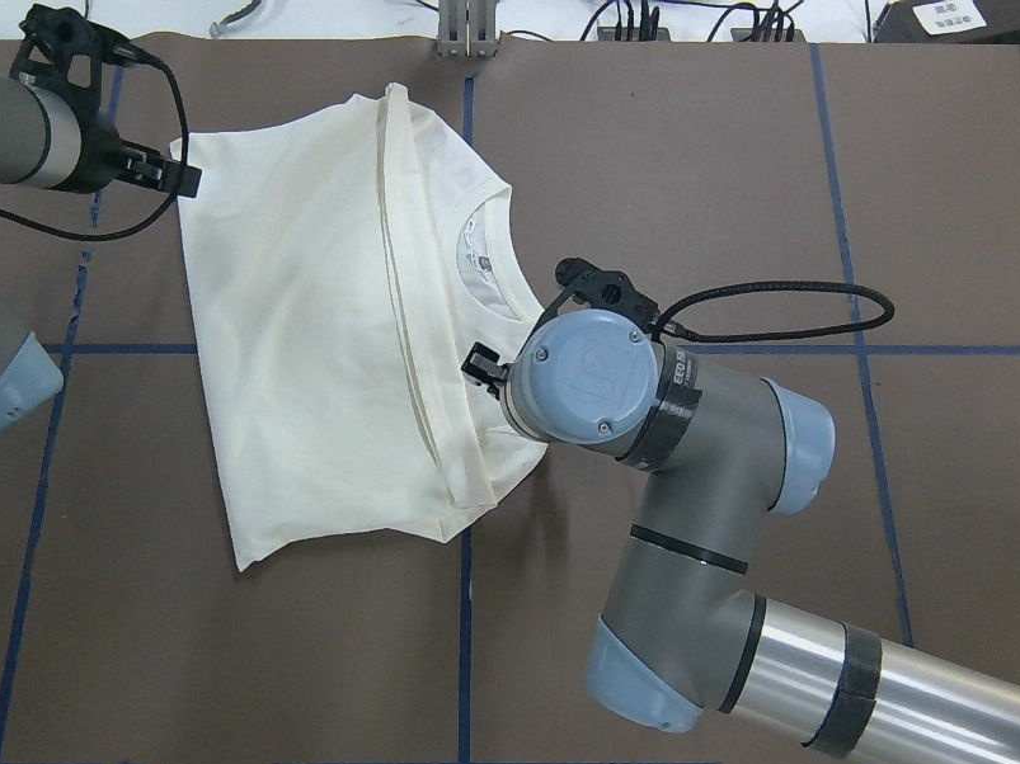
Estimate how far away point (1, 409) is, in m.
0.640
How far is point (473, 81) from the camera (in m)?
1.020
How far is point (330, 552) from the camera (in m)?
0.824
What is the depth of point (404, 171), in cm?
94.8
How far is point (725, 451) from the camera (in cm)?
52.5
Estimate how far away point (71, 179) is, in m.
0.707
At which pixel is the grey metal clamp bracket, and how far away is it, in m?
(465, 28), 0.990 m
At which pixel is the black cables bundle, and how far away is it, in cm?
(772, 19), 112.7 cm
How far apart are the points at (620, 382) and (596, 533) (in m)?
0.351
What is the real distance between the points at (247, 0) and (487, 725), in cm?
100.7
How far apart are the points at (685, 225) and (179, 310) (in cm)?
53.7
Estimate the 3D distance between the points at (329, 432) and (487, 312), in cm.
20.2
